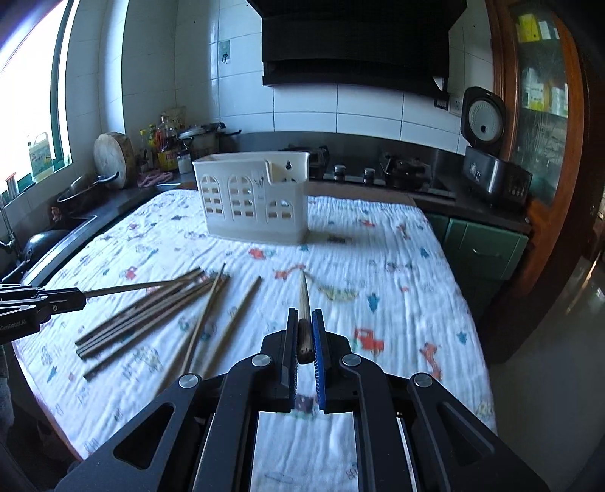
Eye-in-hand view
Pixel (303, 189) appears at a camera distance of 34.0 centimeters.
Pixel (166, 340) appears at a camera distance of 22.2 centimeters.
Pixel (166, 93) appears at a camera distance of 95.0 centimeters.
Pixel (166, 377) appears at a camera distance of 18.5 centimeters.
